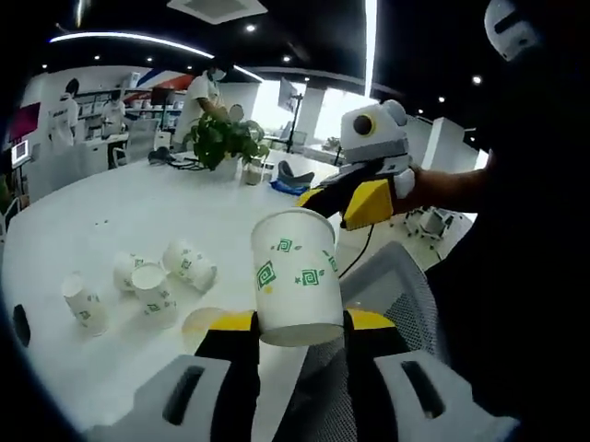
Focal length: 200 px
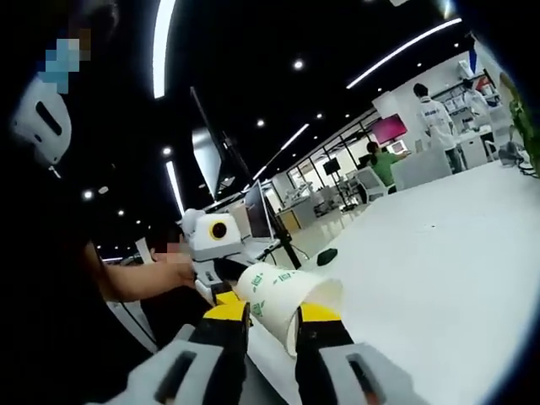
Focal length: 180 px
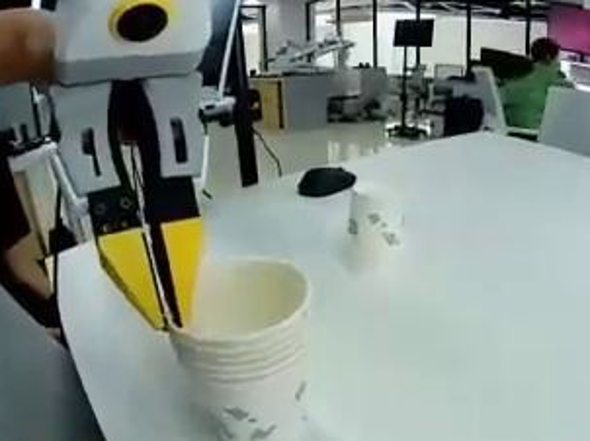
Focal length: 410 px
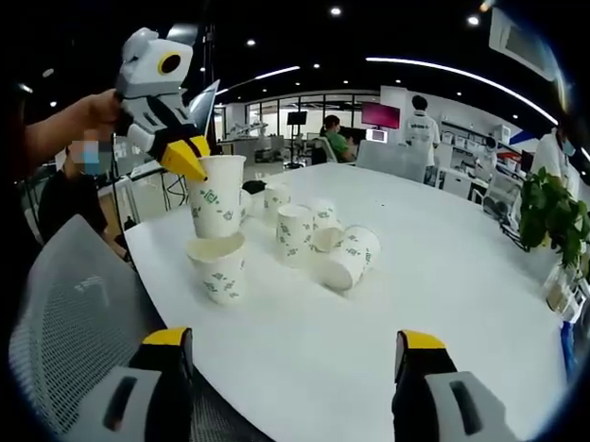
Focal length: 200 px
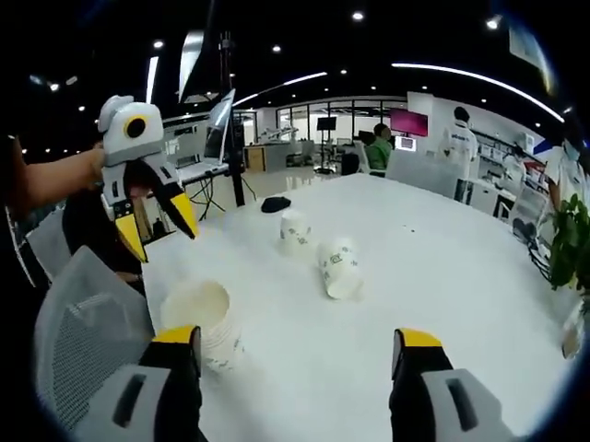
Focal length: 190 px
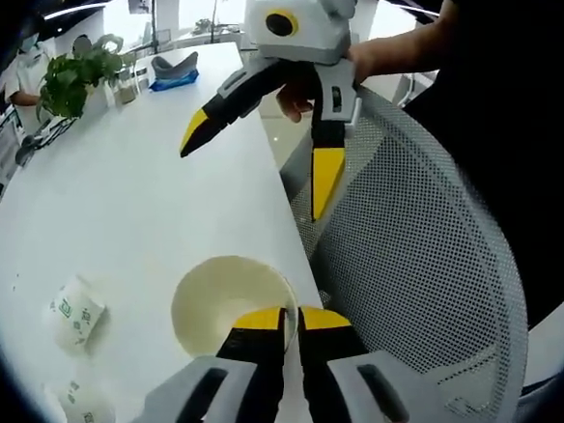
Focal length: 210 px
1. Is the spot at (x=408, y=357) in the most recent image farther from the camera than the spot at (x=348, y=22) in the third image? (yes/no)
no
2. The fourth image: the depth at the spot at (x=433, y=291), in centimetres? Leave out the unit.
25.0
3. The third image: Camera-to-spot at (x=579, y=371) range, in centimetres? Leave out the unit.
25.3
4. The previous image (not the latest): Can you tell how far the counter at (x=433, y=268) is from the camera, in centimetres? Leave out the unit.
33.4
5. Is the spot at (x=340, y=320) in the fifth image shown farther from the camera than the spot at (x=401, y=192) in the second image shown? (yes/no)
no
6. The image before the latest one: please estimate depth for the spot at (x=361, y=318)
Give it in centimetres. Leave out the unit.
25.4
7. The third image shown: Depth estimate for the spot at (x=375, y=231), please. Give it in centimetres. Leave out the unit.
39.9
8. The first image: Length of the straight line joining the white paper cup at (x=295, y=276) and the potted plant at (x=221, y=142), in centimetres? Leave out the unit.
75.0
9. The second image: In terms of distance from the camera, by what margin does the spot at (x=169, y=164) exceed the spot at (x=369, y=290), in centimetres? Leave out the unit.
251.5
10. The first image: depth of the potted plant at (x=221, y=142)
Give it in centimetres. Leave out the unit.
69.6
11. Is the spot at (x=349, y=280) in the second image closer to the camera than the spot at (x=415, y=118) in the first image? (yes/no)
yes
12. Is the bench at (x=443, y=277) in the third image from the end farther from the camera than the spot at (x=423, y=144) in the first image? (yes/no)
no
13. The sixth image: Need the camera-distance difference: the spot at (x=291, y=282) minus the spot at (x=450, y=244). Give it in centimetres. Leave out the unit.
7.3
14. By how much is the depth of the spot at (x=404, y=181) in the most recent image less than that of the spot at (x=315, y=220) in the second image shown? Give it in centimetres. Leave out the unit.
516.3
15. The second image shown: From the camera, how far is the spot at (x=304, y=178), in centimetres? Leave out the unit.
559.8
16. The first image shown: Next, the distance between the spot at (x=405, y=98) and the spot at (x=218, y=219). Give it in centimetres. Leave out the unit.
538.4
